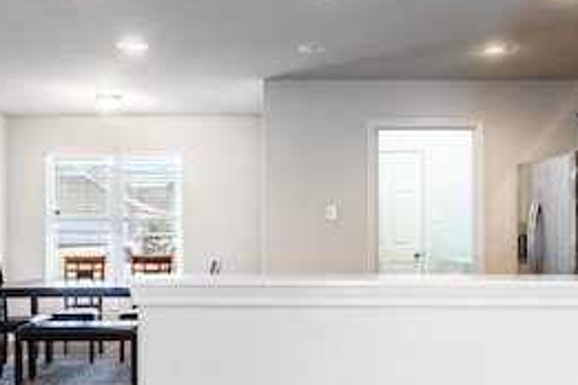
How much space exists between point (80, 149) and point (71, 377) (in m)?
2.66

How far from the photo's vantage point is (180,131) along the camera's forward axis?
6.93m

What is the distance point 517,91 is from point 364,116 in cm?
122

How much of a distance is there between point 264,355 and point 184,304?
25 cm

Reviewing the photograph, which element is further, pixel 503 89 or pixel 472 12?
pixel 503 89

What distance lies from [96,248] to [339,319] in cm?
557

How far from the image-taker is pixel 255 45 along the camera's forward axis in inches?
164

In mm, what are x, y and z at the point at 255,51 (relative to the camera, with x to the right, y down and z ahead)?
(-221, -904, 4321)

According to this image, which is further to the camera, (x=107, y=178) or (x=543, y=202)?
(x=107, y=178)

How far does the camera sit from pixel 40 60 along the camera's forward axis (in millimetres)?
4465

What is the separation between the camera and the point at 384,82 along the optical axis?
5.27 meters

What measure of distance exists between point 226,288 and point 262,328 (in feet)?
0.47

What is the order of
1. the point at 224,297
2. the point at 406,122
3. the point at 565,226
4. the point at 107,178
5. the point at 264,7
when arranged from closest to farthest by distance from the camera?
the point at 224,297
the point at 264,7
the point at 565,226
the point at 406,122
the point at 107,178

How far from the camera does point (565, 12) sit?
11.6 feet

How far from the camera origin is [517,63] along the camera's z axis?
4677mm

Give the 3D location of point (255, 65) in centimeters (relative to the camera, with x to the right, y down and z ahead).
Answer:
(-24, -89, 469)

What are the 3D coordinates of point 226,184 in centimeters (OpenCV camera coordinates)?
(-66, -7, 693)

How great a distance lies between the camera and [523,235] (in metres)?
5.18

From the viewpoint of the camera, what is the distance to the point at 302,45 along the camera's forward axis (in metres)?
4.18

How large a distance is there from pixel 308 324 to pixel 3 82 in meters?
4.31

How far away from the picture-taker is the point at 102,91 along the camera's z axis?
18.2 feet

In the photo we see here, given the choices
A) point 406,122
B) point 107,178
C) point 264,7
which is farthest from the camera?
point 107,178

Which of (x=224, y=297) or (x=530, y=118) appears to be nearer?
(x=224, y=297)
